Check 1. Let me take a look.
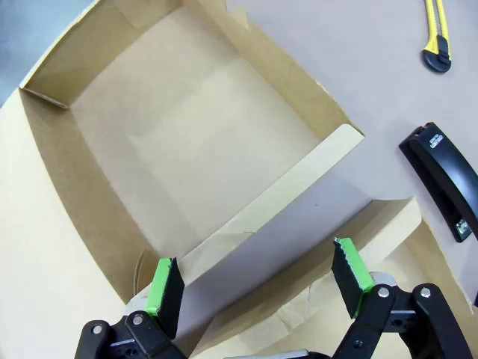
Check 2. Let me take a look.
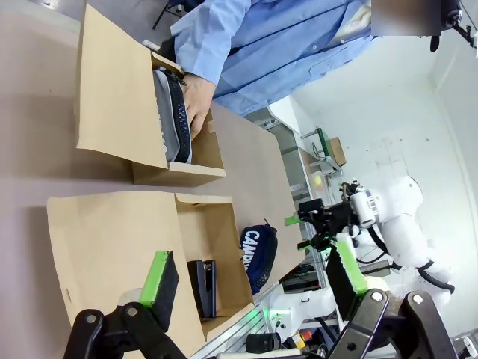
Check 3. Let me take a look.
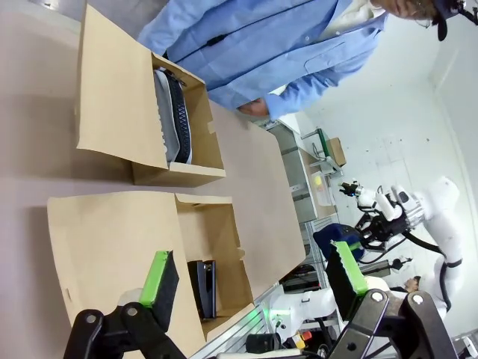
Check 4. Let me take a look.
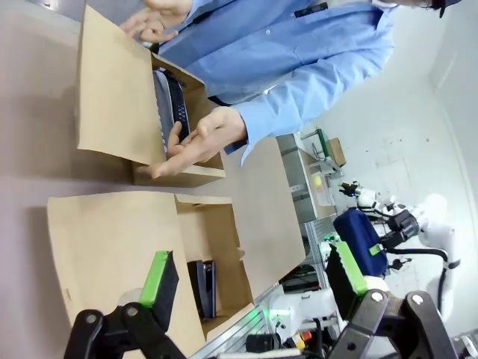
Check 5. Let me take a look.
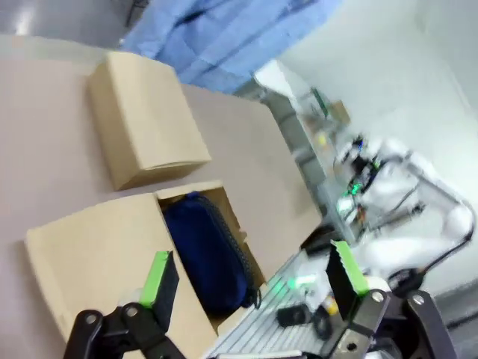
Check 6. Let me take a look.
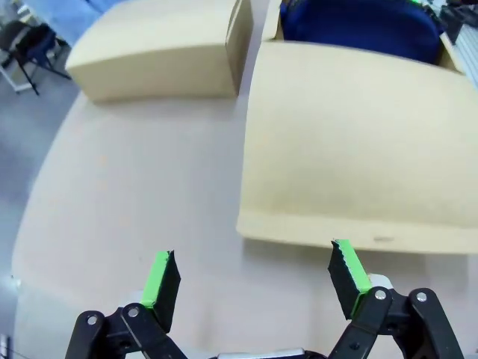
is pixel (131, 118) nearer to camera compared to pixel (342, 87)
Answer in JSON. {"value": false}
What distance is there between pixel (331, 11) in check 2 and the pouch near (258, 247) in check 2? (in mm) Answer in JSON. {"value_mm": 671}
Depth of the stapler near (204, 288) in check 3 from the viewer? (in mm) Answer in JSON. {"value_mm": 509}
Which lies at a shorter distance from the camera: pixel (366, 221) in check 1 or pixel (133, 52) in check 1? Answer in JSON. {"value": "pixel (366, 221) in check 1"}
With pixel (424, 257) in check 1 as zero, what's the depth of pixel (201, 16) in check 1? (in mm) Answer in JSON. {"value_mm": 67}
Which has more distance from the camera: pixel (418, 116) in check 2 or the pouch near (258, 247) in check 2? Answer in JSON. {"value": "pixel (418, 116) in check 2"}
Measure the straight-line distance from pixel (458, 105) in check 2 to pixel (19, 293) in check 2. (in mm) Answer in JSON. {"value_mm": 3708}
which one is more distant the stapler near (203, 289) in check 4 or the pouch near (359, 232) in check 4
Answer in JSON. {"value": "pouch"}
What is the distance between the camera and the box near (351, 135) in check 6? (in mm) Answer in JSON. {"value_mm": 203}
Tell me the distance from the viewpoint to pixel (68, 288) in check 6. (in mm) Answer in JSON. {"value_mm": 254}
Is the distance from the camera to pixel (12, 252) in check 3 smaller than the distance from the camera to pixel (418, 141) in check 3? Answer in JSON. {"value": true}
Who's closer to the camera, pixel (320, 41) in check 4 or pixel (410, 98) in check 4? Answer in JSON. {"value": "pixel (320, 41) in check 4"}
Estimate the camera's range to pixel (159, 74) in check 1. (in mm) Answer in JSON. {"value_mm": 254}
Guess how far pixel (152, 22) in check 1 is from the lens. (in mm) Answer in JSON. {"value_mm": 257}
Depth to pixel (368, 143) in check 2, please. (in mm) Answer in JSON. {"value_mm": 3088}
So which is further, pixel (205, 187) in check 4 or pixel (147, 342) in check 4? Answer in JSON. {"value": "pixel (205, 187) in check 4"}
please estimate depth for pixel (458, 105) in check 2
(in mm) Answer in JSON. {"value_mm": 2349}
